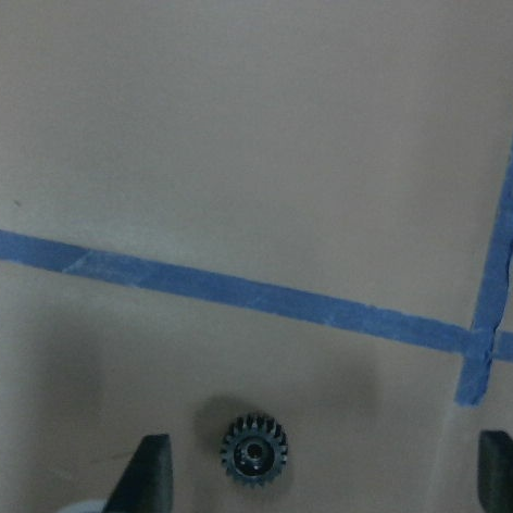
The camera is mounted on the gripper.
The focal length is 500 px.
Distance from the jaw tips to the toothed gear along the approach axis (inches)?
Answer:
0.3 inches.
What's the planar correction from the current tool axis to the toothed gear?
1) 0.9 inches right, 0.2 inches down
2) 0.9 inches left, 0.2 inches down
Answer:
2)
